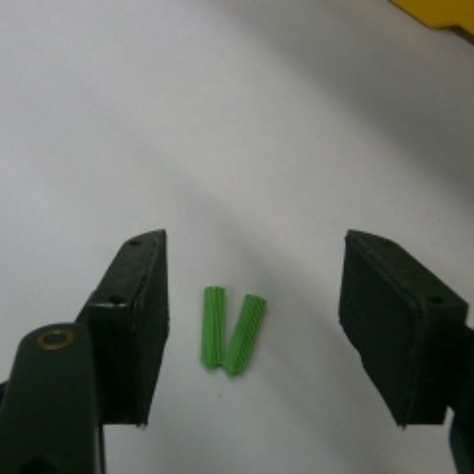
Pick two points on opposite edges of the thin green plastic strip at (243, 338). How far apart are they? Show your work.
True size: about 2.5 cm
Endpoints: (232, 375), (257, 297)
Size in the image = sqrt((257 - 232)^2 + (375 - 297)^2) = 82 px
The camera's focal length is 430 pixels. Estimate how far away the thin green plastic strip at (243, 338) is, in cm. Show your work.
Depth = focal length * true size / size in the image = 430 * 2.5 / 82 = 13.1 cm
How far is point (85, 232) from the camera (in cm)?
15.0
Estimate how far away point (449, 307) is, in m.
0.07
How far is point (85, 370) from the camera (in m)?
0.06
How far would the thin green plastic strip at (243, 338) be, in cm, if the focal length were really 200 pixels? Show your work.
Depth = focal length * true size / size in the image = 200 * 2.5 / 82 = 6.1 cm
